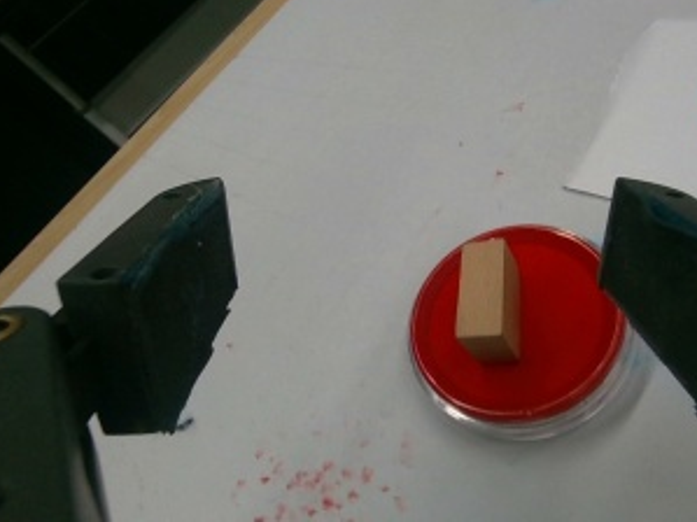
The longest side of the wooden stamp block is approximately 4 cm.
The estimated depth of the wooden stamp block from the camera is 16 cm.
